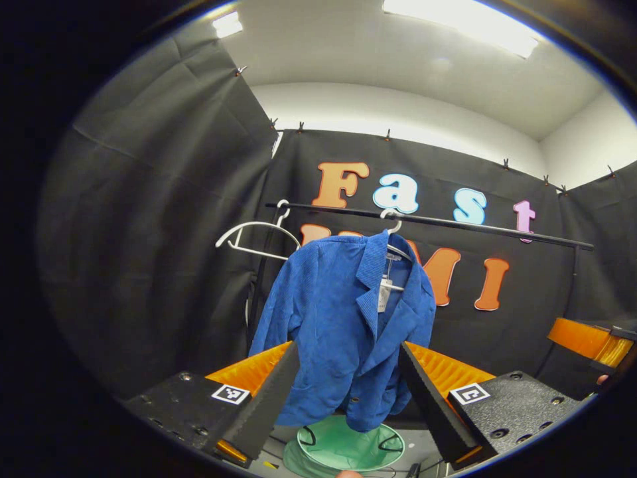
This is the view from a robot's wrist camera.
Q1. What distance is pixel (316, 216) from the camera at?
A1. approximately 105.1 cm

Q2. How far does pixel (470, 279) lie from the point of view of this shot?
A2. approximately 78.9 cm

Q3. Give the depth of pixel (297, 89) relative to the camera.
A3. approximately 194.4 cm

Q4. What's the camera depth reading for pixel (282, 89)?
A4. approximately 198.4 cm

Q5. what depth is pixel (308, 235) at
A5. approximately 104.9 cm

